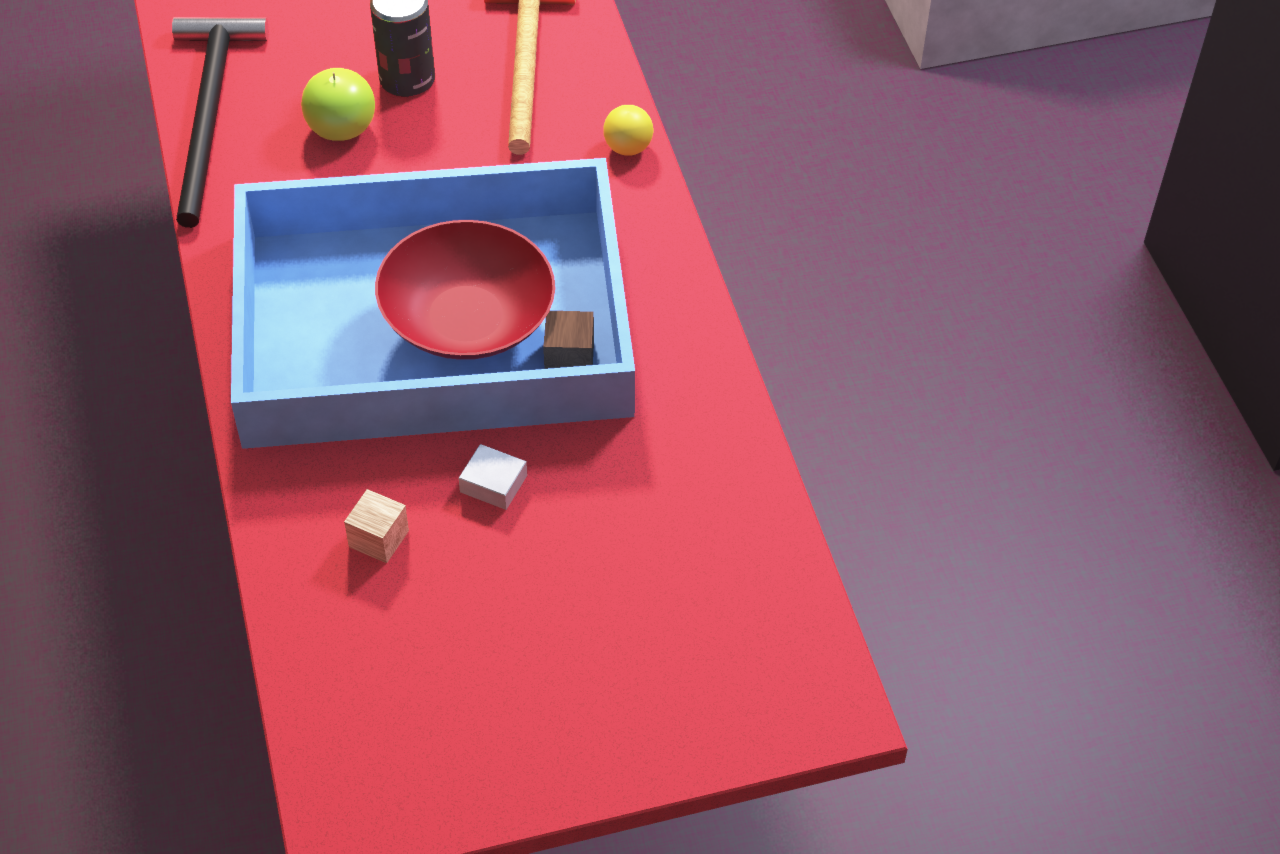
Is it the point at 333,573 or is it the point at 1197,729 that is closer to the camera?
the point at 333,573

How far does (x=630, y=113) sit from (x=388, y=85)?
297 millimetres

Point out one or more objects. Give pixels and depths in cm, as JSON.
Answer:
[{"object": "hammer", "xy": [208, 98], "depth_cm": 233.7}, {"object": "can", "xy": [403, 46], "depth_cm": 231.0}]

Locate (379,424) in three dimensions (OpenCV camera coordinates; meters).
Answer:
(-0.263, -0.003, 2.056)

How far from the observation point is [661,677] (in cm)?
190.4

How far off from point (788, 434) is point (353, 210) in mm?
989

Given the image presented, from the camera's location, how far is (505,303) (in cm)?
215.1

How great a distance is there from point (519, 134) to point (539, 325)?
1.050 feet

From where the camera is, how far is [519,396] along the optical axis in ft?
6.708

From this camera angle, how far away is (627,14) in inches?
140.93

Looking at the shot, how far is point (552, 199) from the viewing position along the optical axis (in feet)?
7.348

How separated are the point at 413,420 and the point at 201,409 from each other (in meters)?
1.067

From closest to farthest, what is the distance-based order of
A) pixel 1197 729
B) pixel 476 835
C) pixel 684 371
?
1. pixel 476 835
2. pixel 684 371
3. pixel 1197 729

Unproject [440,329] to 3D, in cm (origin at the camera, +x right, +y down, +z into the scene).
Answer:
(-20.8, -10.2, 212.6)

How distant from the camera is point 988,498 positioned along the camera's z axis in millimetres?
2948

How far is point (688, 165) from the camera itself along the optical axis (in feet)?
11.005

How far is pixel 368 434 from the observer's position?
2.067 meters

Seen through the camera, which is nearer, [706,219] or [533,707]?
[533,707]
